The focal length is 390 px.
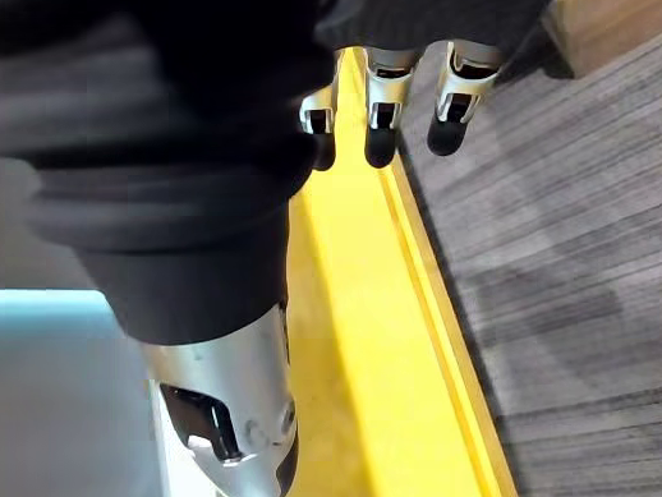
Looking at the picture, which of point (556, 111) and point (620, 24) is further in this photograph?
point (556, 111)

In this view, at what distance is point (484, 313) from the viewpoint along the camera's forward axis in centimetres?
62.2

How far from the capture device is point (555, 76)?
0.594m

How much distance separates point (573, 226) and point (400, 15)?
58.9 cm

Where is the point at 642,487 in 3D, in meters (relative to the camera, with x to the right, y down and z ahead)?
(0.392, 0.301, 0.486)

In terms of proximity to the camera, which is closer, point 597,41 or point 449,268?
point 597,41

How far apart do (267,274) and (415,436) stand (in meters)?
0.428

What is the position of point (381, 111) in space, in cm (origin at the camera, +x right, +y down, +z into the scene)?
(2.3, -6.1, 17.4)

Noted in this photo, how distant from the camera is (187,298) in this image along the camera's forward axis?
0.178ft

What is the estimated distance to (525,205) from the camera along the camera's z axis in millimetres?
601

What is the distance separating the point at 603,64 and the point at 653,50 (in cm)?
5.6

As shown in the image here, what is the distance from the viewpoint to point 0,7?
0.037 meters

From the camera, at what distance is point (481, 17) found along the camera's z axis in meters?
0.074

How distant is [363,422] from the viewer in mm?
458

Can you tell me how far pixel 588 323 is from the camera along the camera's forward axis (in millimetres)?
539

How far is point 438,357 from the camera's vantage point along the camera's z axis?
16.93 inches

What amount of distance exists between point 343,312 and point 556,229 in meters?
0.342

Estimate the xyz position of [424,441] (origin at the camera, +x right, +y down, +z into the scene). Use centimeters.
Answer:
(10.1, 20.8, 41.8)

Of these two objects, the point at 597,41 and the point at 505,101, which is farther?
the point at 505,101

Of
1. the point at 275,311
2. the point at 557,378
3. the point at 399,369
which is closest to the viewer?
the point at 275,311

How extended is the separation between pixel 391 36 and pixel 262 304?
2.35 inches

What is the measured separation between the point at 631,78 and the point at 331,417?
23.55 inches

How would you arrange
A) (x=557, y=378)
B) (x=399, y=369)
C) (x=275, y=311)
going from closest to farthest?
(x=275, y=311), (x=399, y=369), (x=557, y=378)
